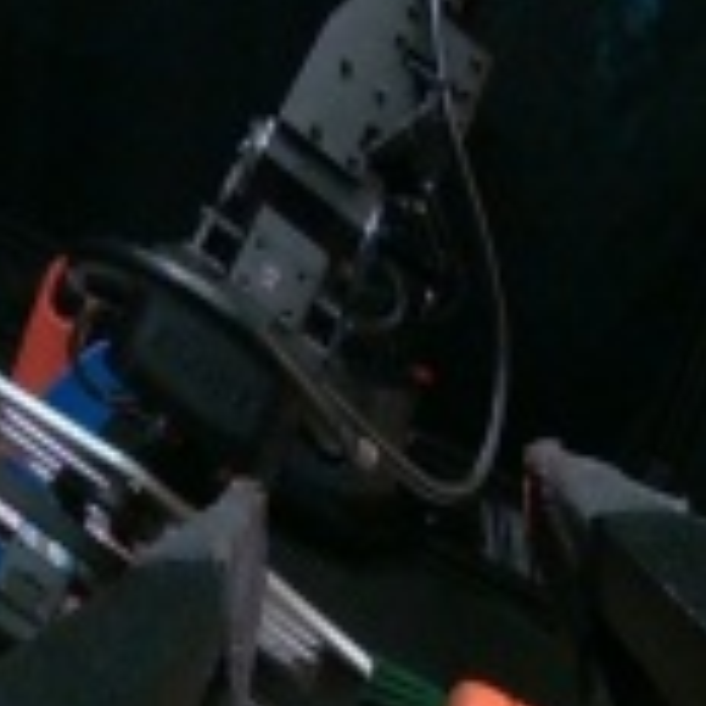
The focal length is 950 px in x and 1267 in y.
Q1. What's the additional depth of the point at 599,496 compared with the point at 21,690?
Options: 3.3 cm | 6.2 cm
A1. 3.3 cm

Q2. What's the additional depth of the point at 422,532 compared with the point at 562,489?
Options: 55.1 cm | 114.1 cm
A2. 55.1 cm

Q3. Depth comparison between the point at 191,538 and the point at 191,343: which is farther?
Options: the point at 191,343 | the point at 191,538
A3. the point at 191,343

